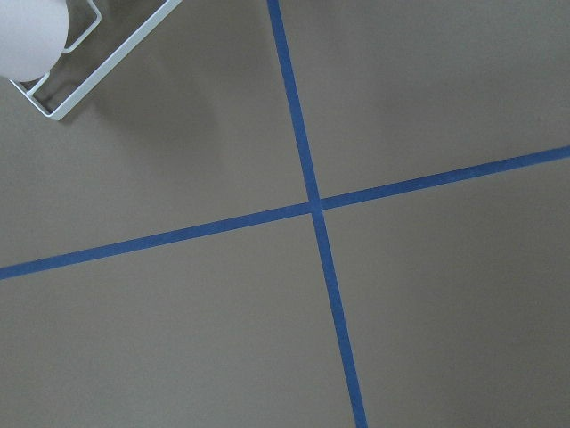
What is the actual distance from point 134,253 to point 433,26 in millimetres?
327

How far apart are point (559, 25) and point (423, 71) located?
12.6 centimetres

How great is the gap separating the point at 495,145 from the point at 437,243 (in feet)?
0.324

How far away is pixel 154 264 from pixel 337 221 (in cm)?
16.3

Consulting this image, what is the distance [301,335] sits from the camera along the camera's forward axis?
36.0 cm

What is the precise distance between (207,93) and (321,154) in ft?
0.370

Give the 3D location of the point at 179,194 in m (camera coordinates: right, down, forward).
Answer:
(-0.092, -0.019, 0.362)

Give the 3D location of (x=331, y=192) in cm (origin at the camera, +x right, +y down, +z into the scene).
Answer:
(4.0, -2.1, 36.0)

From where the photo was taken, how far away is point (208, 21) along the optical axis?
36.1cm

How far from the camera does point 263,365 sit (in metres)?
0.361

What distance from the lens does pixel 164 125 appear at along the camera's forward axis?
1.187ft

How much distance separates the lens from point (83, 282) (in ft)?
1.189

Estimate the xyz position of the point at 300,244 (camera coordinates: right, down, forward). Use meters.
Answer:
(0.013, 0.025, 0.360)

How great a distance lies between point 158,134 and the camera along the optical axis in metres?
0.362

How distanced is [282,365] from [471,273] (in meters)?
0.182

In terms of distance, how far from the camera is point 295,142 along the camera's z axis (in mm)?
361

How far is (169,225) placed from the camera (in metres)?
0.362

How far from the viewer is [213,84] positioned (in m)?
0.361
